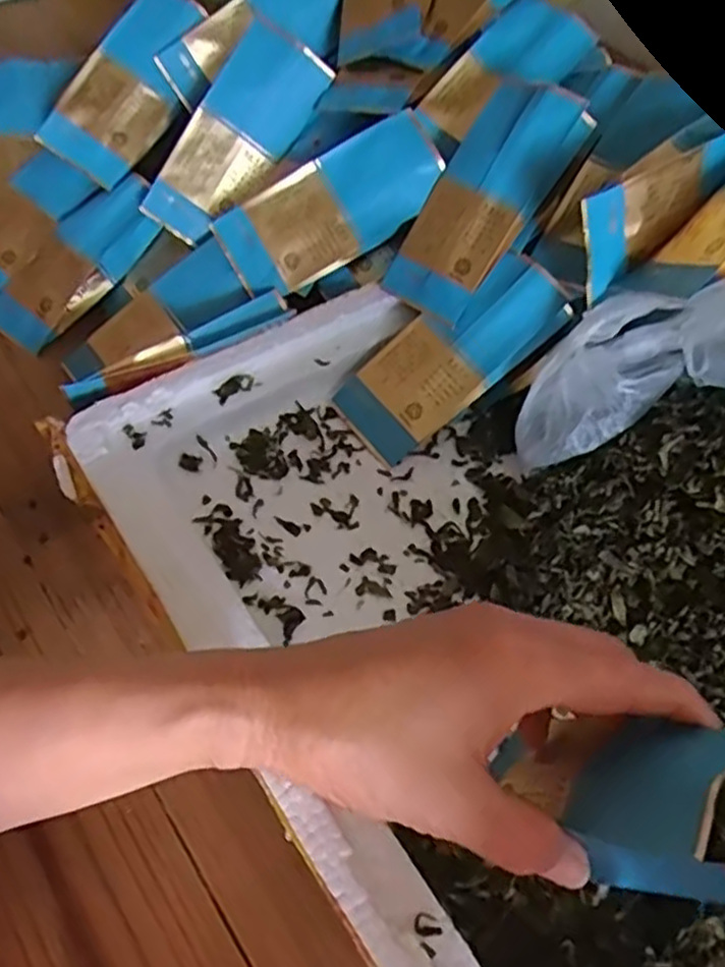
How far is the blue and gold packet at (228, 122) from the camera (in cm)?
43.8
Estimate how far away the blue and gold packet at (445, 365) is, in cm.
39.7
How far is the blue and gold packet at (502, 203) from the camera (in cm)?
39.8
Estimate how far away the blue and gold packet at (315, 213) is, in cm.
42.2
